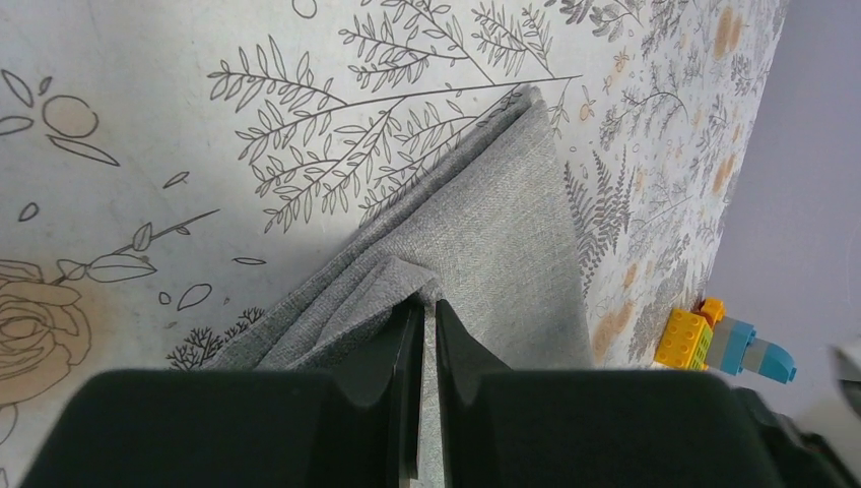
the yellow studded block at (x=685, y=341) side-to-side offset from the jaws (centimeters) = 27.8 right
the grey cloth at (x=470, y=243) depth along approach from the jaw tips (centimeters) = 2.3
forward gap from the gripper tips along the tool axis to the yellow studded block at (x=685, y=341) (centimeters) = 14.5
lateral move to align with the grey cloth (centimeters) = 1.6 right
